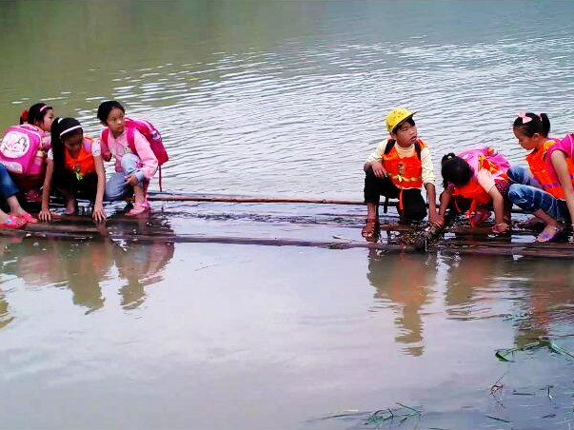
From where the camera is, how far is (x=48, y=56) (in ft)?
52.4

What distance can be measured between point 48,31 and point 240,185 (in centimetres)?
1366

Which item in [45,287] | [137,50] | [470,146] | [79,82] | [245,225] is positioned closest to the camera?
[45,287]

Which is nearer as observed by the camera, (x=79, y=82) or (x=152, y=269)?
(x=152, y=269)

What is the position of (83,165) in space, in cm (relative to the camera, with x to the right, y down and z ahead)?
(-149, -37, 636)

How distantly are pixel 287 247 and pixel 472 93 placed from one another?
18.9 ft

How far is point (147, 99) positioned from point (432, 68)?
13.8 feet

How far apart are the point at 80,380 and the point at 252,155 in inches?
194

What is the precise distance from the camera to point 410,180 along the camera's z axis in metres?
5.65

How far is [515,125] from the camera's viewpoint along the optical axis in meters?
5.09

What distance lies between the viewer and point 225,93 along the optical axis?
1165 cm

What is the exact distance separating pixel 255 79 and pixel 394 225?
7420 mm

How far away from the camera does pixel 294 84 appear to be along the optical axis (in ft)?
39.8

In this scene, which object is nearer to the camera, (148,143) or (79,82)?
(148,143)

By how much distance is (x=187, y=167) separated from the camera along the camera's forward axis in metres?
8.25

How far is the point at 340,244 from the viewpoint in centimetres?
539

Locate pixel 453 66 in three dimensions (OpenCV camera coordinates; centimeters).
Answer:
(246, -220, 1263)

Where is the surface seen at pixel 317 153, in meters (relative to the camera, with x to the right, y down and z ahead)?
(0.30, -0.60, 8.46)

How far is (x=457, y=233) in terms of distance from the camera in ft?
17.7

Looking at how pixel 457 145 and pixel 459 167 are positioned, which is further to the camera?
pixel 457 145

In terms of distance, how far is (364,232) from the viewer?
559 cm

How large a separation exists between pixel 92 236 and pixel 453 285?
2581 millimetres

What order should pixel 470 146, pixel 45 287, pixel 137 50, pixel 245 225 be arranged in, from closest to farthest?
pixel 45 287 < pixel 245 225 < pixel 470 146 < pixel 137 50
